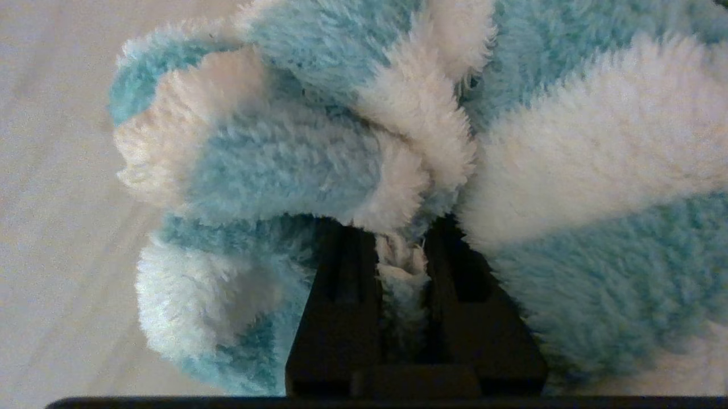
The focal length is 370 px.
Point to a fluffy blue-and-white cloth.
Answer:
(352, 148)

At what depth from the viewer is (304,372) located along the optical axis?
64mm
